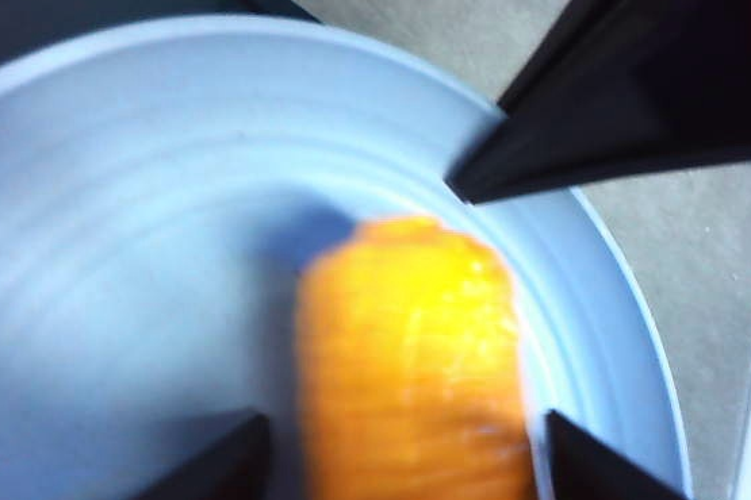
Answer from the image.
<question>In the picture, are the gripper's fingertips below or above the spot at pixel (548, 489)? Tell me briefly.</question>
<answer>The gripper's fingertips appear above the spot at pixel (548, 489) in the picture.</answer>
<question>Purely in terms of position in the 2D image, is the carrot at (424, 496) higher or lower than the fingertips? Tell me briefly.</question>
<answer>In the 2D image, the carrot at (424, 496) appears lower than the fingertips.</answer>
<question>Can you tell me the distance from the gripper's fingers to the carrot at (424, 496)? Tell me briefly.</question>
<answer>Around 2.4 centimetres, I'd say.</answer>
